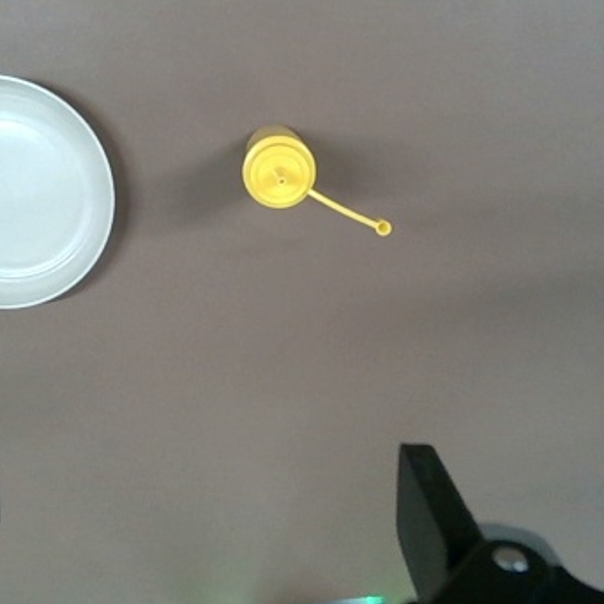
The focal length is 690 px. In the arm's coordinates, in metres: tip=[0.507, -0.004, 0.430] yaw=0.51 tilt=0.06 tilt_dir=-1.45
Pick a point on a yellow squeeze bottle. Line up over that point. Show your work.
Yellow squeeze bottle: at (278, 170)
Going straight down, the gripper lands at: (242, 197)
Gap right in the picture ≈ 0.026 m
Gap up in the picture ≈ 0.040 m
Picture right, in the arm's axes = (cos(yaw), sin(yaw)) = (cos(0.51), sin(0.51)) = (0.873, 0.488)
Picture up, in the arm's axes = (-sin(yaw), cos(yaw)) = (-0.488, 0.873)
Move = gap right × picture right + gap up × picture up = 0.026 × (0.873, 0.488) + 0.040 × (-0.488, 0.873) = (0.003, 0.048) m
Goal = tip + move = (0.507, -0.004) + (0.003, 0.048) = (0.510, 0.044) m
Length of the move = √(0.003² + 0.048²) = 0.048 m
Already lined up (within 0.02 m)? 0.048 ≥ 0.02, so no
